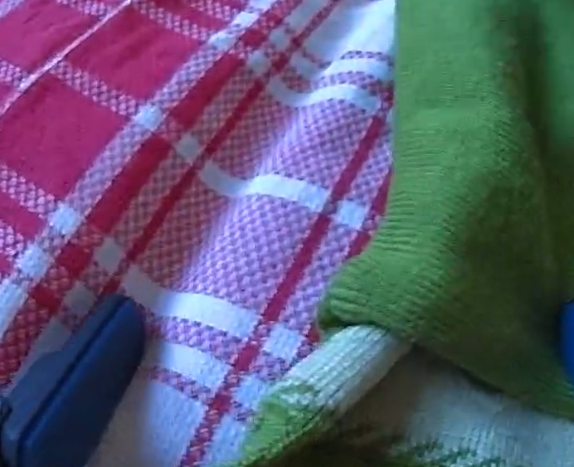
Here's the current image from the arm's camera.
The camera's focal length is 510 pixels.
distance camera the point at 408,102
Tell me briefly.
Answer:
Close to 12.1 centimeters.
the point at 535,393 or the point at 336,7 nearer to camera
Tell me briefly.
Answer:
The point at 535,393 is in front.
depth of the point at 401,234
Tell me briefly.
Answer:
9.5 centimeters.
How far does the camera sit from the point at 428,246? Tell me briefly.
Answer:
I'd estimate 9.1 centimeters.
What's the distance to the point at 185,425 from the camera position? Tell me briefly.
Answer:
The camera is 9.5 centimeters from the point at 185,425.
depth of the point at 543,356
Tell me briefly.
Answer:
Roughly 9.6 centimeters.
